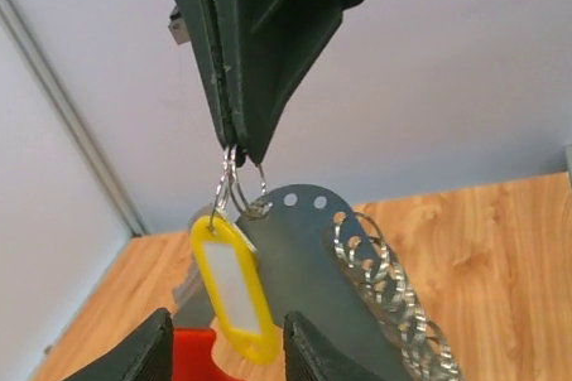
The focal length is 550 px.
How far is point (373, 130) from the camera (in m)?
0.797
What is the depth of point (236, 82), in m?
0.149
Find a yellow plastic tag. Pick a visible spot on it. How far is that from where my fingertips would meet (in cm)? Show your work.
Where the fingertips would meet: pixel (225, 317), depth ~ 14.9 cm
Yellow plastic tag: pixel (235, 289), depth ~ 16.6 cm
Forward = object depth - fingertip depth = 16.6 - 14.9 = 1.7 cm
Right of the fingertips ~ 0.3 cm
Down from the fingertips ~ -0.6 cm
Total distance = sqrt(forward**2 + right**2 + down**2) = sqrt(1.7**2 + 0.3**2 + (-0.6)**2) = 1.8 cm
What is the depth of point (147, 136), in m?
0.937
